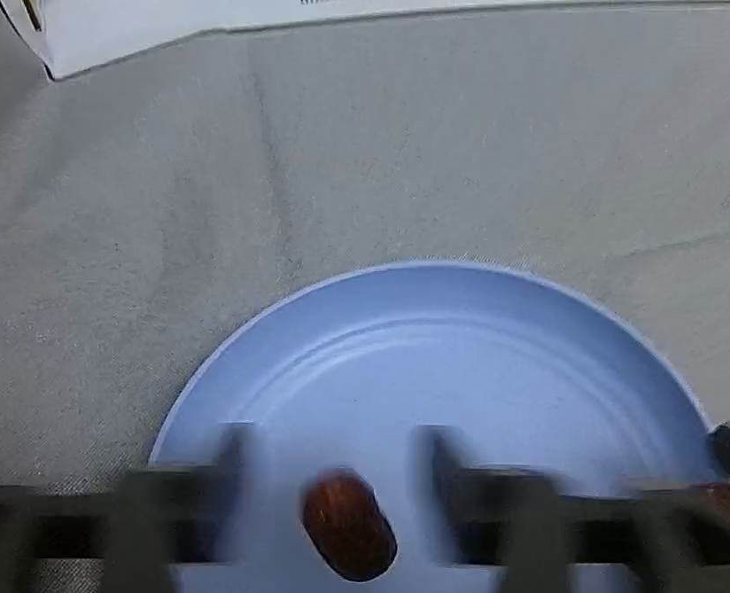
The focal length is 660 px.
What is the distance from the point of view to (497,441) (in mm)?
230

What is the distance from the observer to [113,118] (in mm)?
327

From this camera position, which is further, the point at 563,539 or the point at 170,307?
the point at 170,307

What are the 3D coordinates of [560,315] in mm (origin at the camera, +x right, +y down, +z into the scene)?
(75, 7, 245)

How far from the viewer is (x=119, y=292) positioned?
0.866 ft

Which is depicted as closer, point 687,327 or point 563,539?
point 563,539

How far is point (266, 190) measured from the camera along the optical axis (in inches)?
12.06

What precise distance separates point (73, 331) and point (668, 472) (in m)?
0.236

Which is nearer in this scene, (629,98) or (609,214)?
(609,214)

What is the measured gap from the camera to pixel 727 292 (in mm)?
279

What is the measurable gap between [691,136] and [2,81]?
383 mm

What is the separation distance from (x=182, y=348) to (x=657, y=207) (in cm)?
23.6

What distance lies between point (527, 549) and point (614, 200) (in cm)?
26.6

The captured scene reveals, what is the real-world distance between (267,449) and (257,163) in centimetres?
15.1

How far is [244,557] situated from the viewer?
7.96 inches

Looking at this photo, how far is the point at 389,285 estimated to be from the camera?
24.9cm

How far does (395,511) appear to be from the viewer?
21.6 cm

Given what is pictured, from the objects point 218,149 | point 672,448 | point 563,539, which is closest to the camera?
point 563,539

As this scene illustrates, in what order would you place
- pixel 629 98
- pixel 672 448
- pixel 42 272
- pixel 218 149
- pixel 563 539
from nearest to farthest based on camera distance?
1. pixel 563 539
2. pixel 672 448
3. pixel 42 272
4. pixel 218 149
5. pixel 629 98

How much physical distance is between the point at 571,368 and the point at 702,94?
23.8 centimetres

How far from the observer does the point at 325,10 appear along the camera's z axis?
1.299 feet

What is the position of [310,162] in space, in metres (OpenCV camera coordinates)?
(-0.027, -0.065, 0.318)

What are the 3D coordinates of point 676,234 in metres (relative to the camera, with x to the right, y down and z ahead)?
(0.153, -0.030, 0.298)
